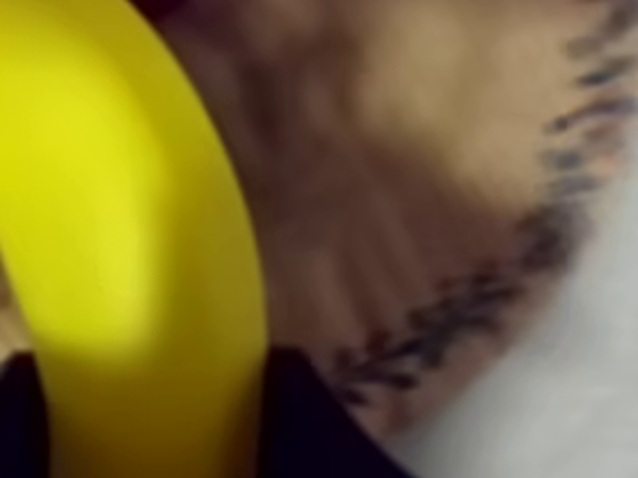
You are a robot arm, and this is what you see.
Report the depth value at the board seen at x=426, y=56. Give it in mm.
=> The camera is 252mm from the board seen at x=426, y=56.
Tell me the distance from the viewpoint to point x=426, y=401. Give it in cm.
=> Maybe 26.1cm.
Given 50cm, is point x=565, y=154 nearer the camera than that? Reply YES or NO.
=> YES.
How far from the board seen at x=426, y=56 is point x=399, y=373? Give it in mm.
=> I get 93mm.
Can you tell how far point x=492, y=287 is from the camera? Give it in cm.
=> About 25.6cm.
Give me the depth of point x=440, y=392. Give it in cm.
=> About 26.1cm from the camera.
